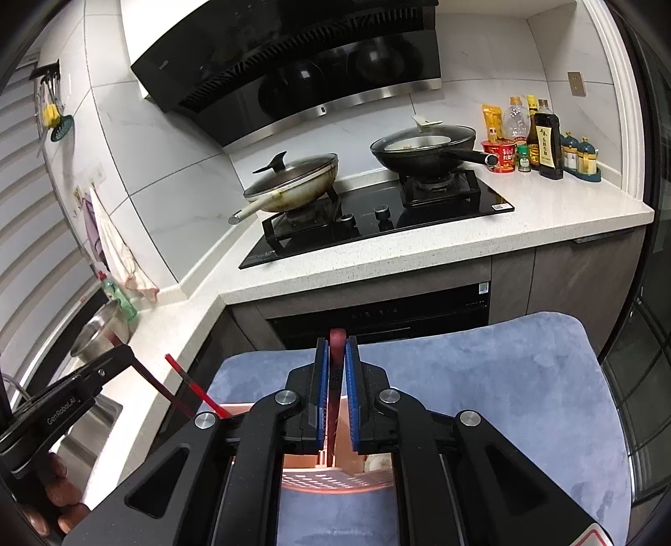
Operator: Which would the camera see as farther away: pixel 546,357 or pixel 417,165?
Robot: pixel 417,165
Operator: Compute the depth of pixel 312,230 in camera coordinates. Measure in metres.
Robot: 0.757
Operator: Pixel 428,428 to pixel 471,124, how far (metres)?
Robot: 1.095
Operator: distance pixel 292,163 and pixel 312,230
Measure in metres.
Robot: 0.232
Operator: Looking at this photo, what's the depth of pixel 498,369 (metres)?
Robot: 0.302
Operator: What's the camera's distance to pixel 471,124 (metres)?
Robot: 0.779
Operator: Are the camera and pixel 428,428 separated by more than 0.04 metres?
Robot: Yep.
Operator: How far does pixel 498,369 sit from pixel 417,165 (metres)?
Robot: 0.526
